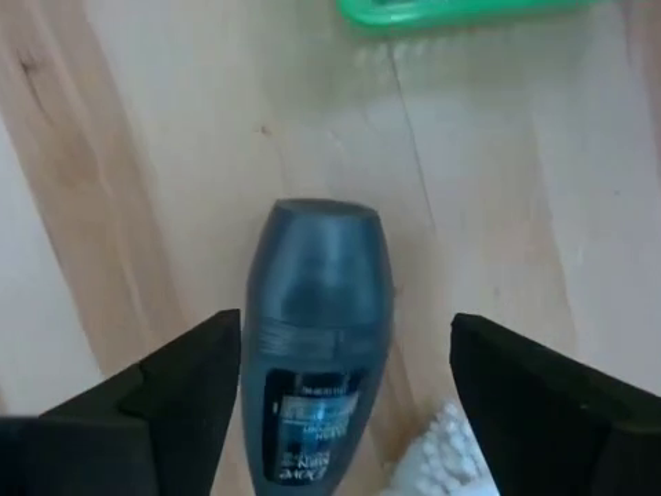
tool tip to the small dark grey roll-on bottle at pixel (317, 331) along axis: 0.014 meters.
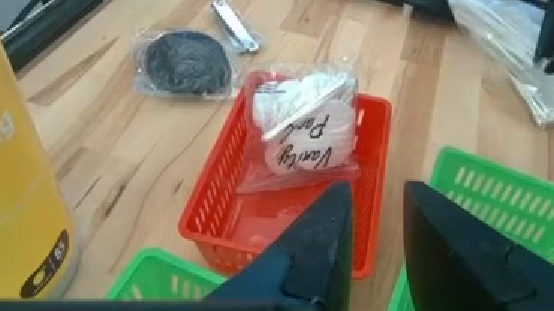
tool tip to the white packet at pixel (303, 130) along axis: 0.230 meters.
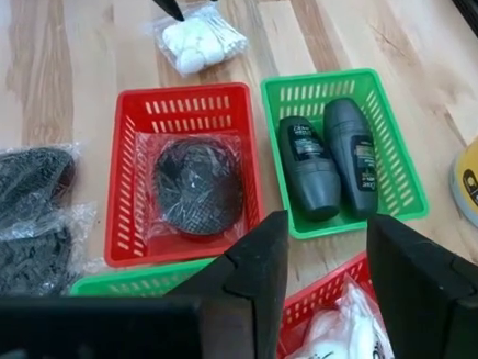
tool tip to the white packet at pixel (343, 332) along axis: 0.065 meters.
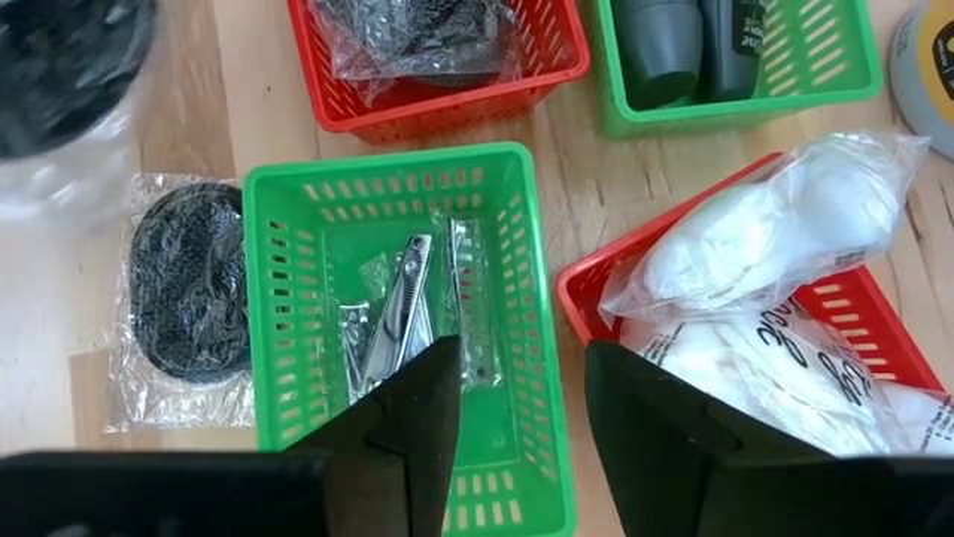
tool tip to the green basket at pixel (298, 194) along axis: 0.105 meters.
